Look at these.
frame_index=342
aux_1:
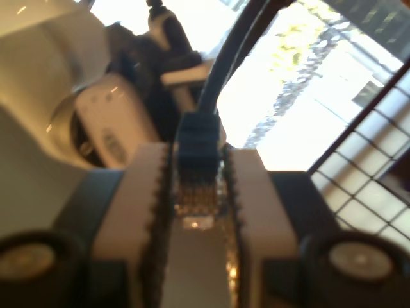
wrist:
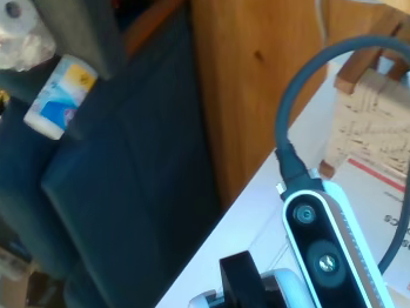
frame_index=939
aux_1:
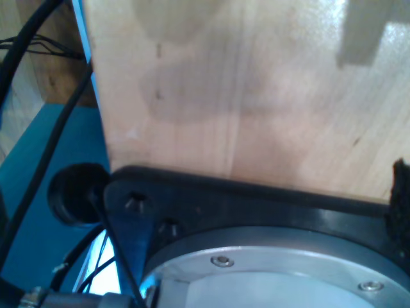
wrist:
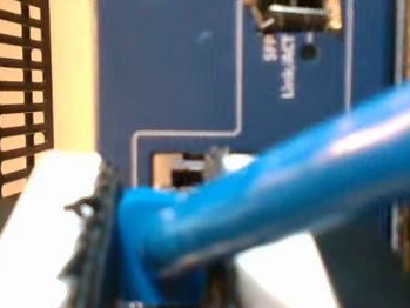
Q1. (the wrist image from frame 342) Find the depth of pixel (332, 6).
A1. Its depth is about 2.05 metres.

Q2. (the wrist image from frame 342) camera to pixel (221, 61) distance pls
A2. Roughly 2.71 metres from the viewpoint.

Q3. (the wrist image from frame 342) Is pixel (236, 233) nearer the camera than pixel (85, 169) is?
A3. yes

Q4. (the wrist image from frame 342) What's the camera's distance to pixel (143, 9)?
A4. That's 2.32 metres.

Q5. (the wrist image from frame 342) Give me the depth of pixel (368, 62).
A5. Its depth is about 1.61 metres.

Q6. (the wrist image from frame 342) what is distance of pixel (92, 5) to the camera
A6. Looks like 1.80 metres.

